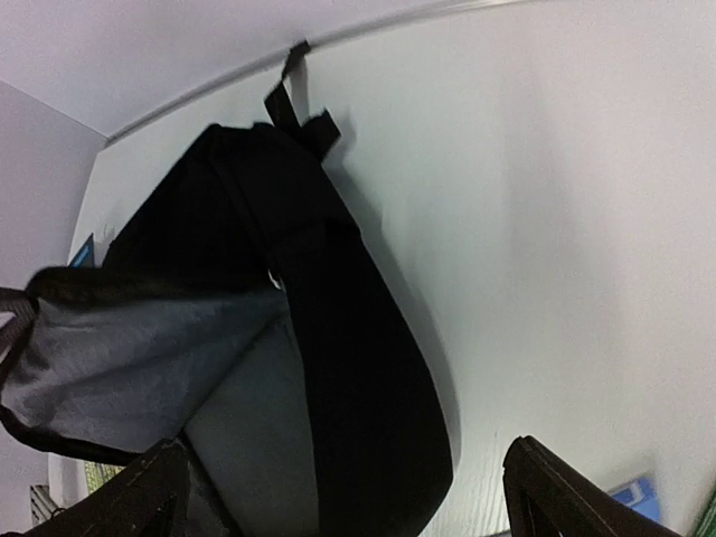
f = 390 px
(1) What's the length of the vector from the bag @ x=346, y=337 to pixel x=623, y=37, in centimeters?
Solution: ~35.7 cm.
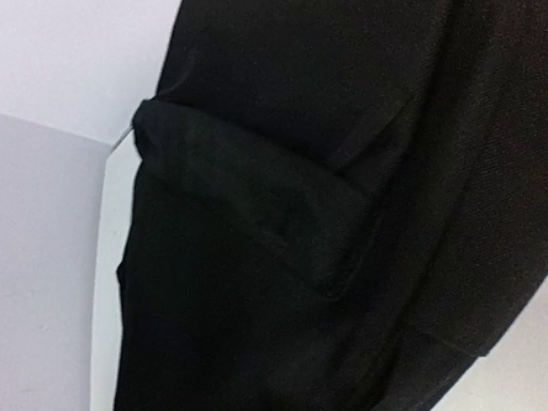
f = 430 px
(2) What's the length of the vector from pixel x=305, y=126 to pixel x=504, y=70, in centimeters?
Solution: ~8.6 cm.
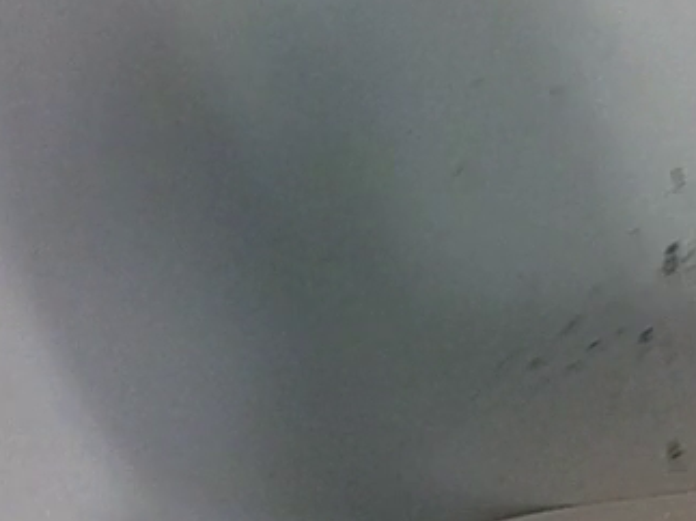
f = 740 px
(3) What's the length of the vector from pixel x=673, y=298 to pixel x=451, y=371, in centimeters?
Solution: ~3.9 cm.
